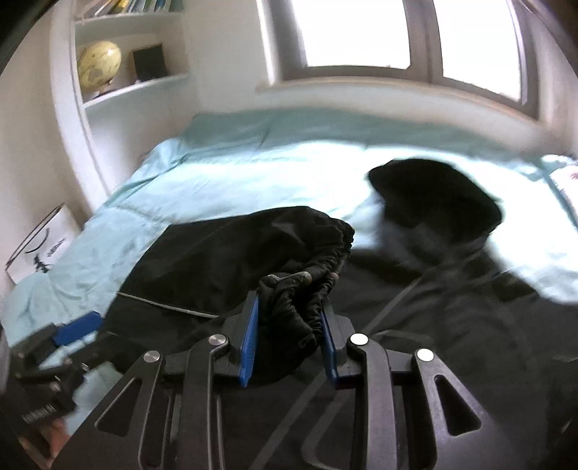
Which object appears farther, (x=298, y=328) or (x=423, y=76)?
(x=423, y=76)

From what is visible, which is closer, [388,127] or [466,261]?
[466,261]

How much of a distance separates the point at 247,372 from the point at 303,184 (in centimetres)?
43.8

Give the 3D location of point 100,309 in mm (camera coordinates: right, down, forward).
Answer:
(-327, 118, 277)

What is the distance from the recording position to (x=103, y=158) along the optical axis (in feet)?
2.030

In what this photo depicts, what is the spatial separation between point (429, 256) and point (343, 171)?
0.991 ft

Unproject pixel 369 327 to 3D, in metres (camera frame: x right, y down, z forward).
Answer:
(0.089, 0.092, 0.218)

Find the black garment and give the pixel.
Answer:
(231, 246)

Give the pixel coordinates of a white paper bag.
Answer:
[36, 246]

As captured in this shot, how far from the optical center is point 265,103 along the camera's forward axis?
764 mm

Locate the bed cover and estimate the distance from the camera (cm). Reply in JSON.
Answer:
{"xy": [217, 170], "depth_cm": 62.1}

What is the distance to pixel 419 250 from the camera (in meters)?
0.265

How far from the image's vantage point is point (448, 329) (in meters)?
0.192

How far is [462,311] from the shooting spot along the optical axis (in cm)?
20.1

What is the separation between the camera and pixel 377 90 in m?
0.586

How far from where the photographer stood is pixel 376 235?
0.327 metres

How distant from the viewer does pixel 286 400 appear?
0.168 m

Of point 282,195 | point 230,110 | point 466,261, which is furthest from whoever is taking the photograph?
point 230,110

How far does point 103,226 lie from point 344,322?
0.646 meters

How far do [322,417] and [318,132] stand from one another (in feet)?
2.413

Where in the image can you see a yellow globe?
(99, 67)
